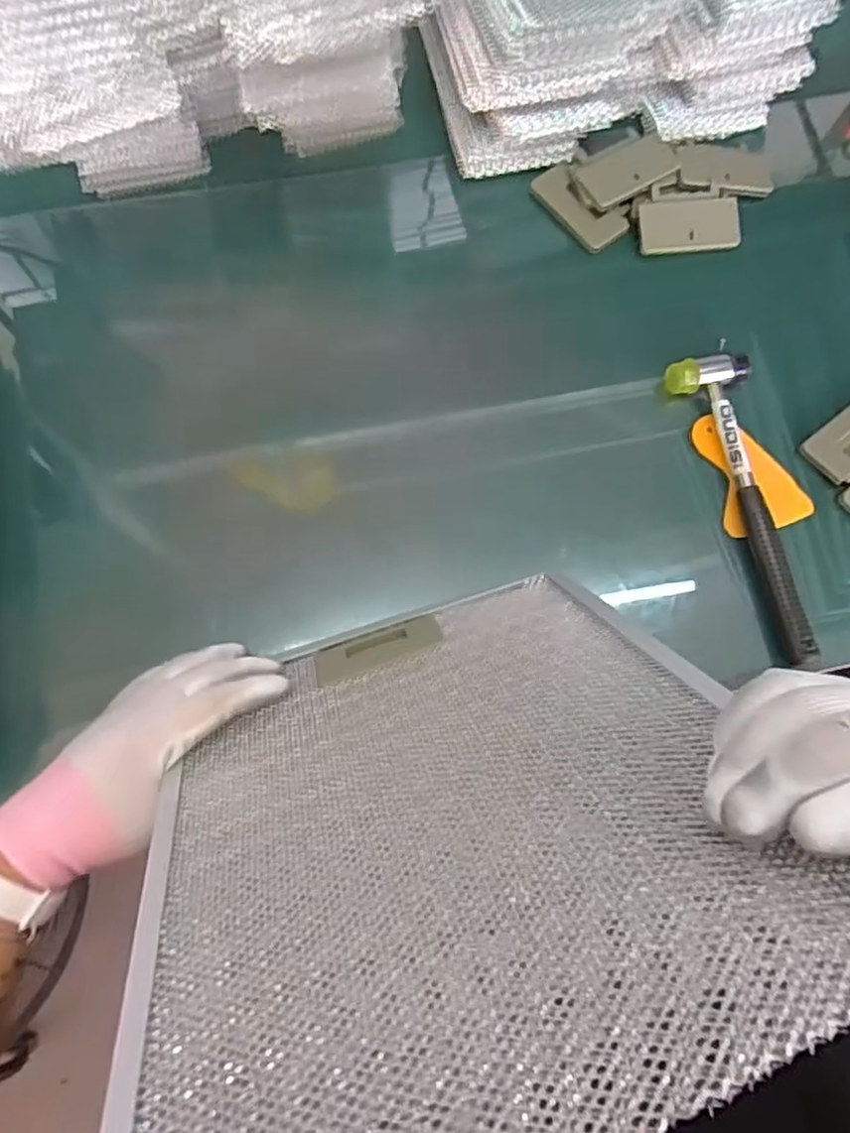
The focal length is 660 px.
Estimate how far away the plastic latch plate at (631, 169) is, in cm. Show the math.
Edges: (578, 194), (673, 147)
Physical size ≈ 9.1 cm
Size in pixels = √((673 - 578)² + (194 - 147)²) = 106 px
Depth = focal length · physical size / size in pixels = 660 · 9.1 / 106 = 56.7 cm
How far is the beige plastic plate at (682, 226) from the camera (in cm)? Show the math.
Edges: (637, 228), (739, 221)
Physical size ≈ 8.7 cm
Size in pixels = √((739 - 637)² + (228 - 221)²) = 102 px
Depth = focal length · physical size / size in pixels = 660 · 8.7 / 102 = 56.3 cm
